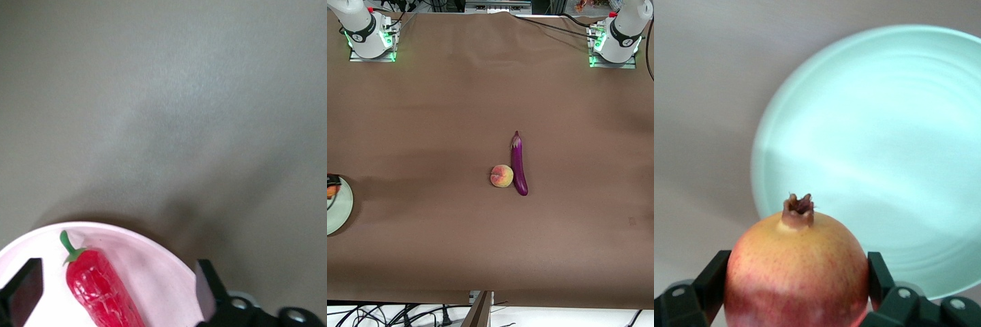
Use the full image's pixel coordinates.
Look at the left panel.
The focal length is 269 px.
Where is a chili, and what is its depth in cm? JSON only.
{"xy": [100, 289], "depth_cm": 18.2}
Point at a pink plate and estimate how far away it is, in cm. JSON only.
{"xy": [164, 262], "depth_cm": 18.7}
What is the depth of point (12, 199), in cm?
22.1
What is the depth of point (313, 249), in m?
0.184
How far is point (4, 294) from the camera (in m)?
0.115
